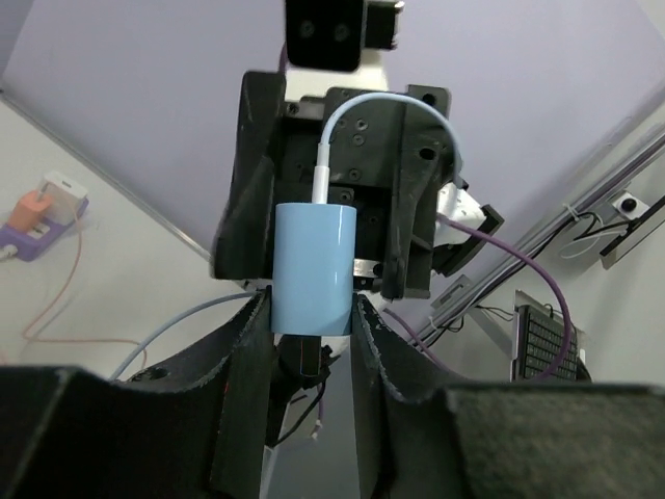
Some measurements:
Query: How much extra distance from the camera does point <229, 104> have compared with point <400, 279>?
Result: 64.7 centimetres
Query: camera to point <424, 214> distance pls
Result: 19.2 centimetres
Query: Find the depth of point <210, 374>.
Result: 7.1 centimetres
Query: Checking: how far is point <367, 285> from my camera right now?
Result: 21.1 centimetres
